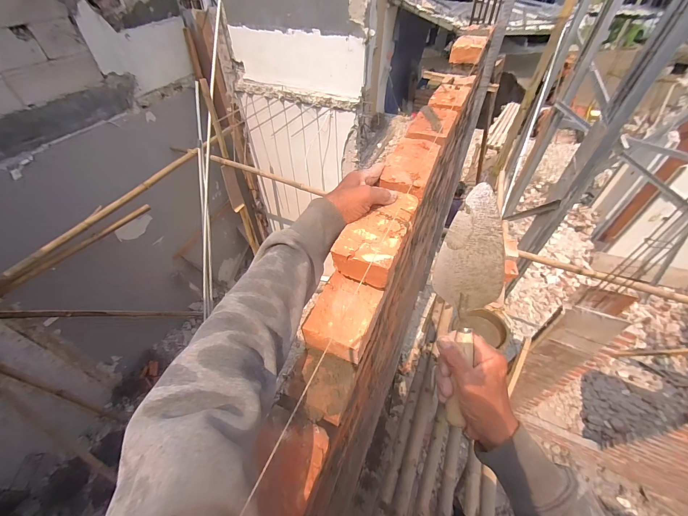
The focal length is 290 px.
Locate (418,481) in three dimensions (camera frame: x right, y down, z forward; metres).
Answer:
(0.296, 0.879, 1.146)

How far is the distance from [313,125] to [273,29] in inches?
29.01

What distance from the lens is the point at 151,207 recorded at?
2373 mm

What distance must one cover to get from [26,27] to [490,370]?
289.2 centimetres

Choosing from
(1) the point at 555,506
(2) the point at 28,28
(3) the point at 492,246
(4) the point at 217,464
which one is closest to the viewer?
(4) the point at 217,464

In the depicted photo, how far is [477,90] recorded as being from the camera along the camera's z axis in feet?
3.577

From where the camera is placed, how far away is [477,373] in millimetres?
361

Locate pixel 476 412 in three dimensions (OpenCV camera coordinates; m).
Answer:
(0.156, 0.181, 0.343)

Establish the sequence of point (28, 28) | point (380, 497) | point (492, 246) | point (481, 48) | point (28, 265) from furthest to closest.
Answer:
point (28, 28) > point (28, 265) > point (380, 497) > point (481, 48) > point (492, 246)

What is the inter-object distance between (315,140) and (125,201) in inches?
63.74

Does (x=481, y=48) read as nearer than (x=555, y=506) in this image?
No

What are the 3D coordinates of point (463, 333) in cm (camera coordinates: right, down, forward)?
(16.1, 10.2, 39.2)

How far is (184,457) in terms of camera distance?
0.615 feet

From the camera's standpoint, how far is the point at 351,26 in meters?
2.051

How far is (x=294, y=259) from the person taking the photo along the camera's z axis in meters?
0.338

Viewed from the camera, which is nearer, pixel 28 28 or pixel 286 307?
pixel 286 307

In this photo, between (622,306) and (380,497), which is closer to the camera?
(380,497)

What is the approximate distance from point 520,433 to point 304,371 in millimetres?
264

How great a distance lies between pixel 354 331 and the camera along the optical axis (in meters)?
0.351

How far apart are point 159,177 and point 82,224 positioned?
0.655 meters

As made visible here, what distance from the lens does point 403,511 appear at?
3.593 feet

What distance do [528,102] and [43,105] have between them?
296.0 cm

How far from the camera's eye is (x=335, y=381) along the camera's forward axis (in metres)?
0.364
